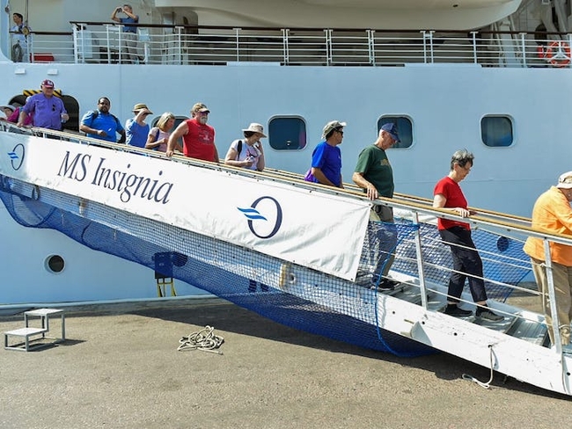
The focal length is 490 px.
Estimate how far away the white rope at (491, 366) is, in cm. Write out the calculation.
Edge pixels: (489, 344), (489, 389)
Physical span ≈ 36.2 cm
Span in the image = 389 - 344 = 45 px
Depth = focal length · physical span / span in the image = 490 · 36.2 / 45 = 394.2 cm
